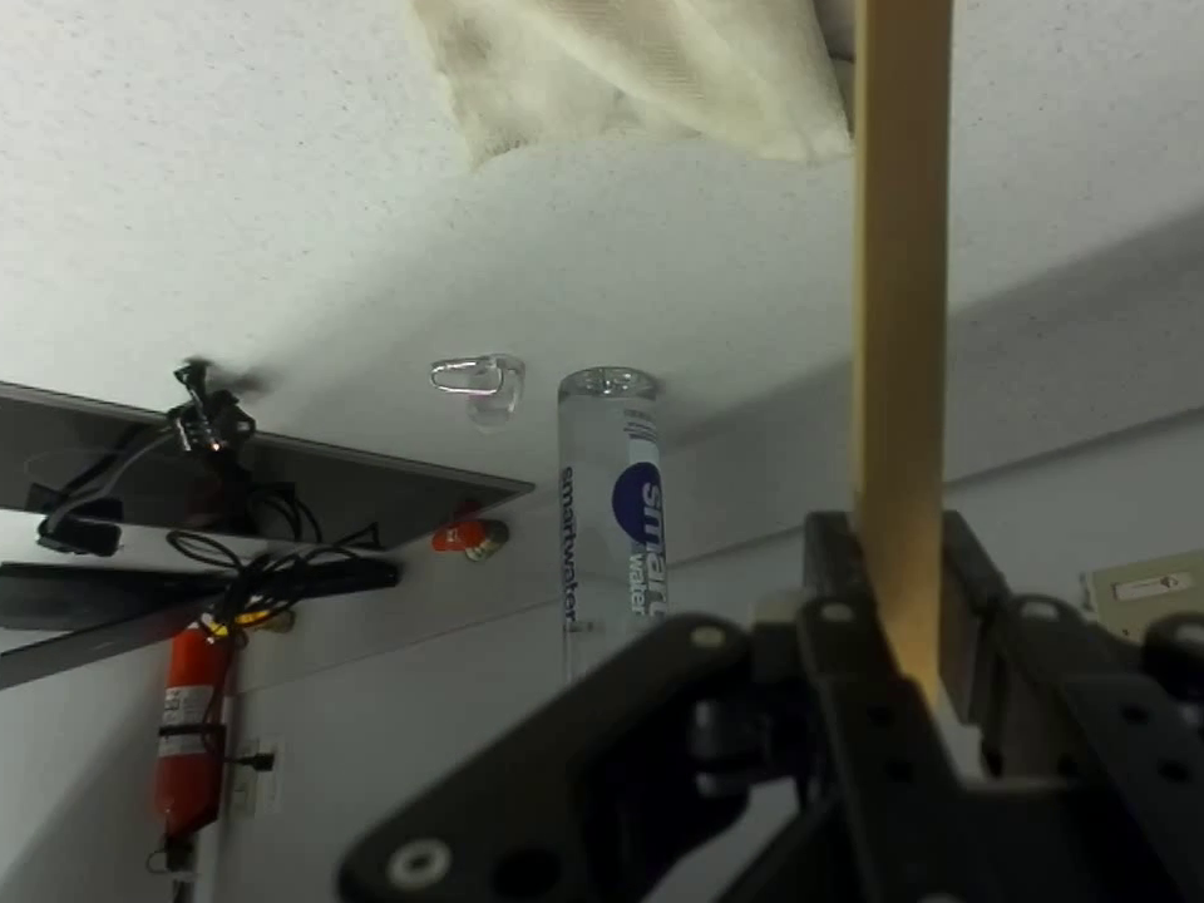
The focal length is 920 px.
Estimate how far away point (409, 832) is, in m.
0.088
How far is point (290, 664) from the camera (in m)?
1.401
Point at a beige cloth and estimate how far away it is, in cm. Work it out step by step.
Position in the image: (563, 70)
Opposite edges: (445, 81), (834, 81)
Span in pixels = 834 - 445 = 389 px
True span: about 16.5 cm
Distance = focal length * true span / span in pixels = 920 * 16.5 / 389 = 39.0 cm
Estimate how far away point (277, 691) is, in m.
1.414
